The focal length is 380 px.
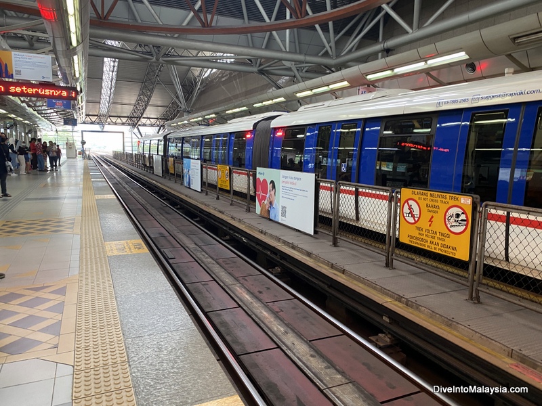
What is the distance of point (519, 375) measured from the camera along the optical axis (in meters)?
2.80

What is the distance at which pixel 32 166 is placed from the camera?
24.8 metres

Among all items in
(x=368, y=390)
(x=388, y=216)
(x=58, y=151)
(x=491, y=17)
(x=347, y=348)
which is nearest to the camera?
(x=368, y=390)

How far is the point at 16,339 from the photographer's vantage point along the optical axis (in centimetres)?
342

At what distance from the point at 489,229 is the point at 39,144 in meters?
27.3

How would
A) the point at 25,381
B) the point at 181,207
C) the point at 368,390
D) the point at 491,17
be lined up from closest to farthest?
the point at 25,381, the point at 368,390, the point at 491,17, the point at 181,207

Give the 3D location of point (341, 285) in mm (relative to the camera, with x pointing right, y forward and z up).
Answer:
(913, 4852, -1070)

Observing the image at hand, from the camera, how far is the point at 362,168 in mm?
7059

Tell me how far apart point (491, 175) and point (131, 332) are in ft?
15.4

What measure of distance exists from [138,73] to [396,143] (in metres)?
33.7

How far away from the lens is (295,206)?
24.0 feet

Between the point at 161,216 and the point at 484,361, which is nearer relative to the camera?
the point at 484,361

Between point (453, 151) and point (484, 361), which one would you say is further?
point (453, 151)

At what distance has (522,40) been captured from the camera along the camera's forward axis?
7.05 metres

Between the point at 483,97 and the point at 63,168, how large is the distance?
32349mm

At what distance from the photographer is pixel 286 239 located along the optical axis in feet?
22.7

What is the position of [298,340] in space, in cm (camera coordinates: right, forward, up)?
(29, 399, -145)

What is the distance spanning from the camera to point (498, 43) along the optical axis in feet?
23.8

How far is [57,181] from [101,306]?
17106 millimetres

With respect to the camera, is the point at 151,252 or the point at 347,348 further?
the point at 151,252

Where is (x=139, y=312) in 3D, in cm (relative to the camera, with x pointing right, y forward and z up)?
(-138, 397, -116)

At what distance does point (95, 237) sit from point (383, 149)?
18.4 feet

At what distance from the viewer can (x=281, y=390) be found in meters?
3.20
